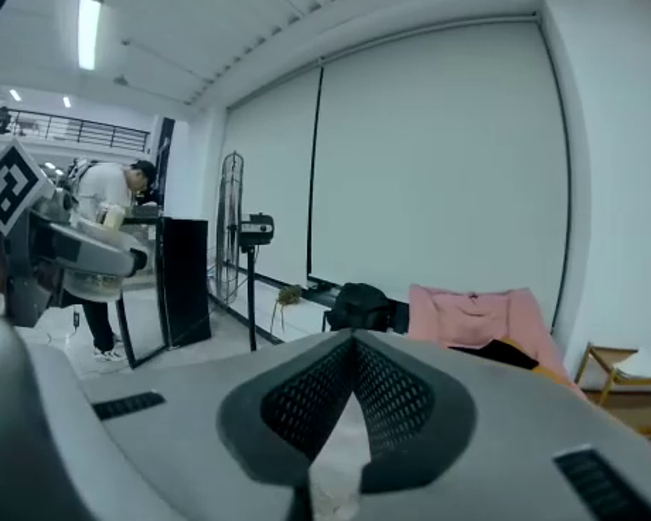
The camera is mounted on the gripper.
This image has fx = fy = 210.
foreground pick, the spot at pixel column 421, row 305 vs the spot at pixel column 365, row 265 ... the spot at pixel column 421, row 305
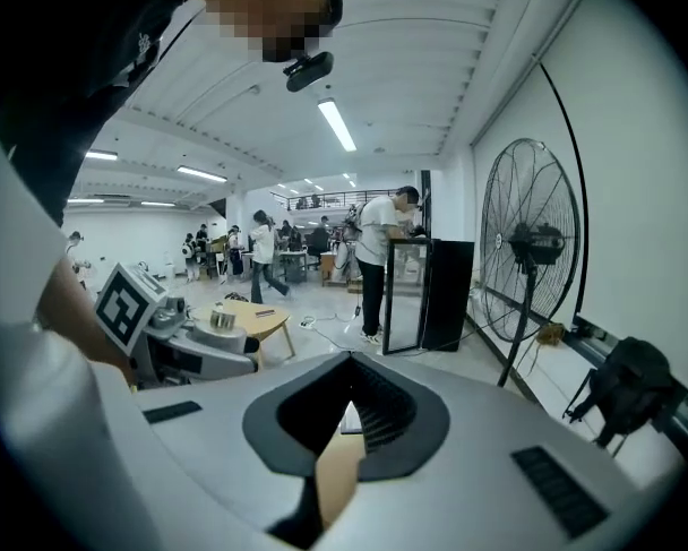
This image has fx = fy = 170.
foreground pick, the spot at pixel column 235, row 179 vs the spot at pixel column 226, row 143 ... the spot at pixel column 226, row 143
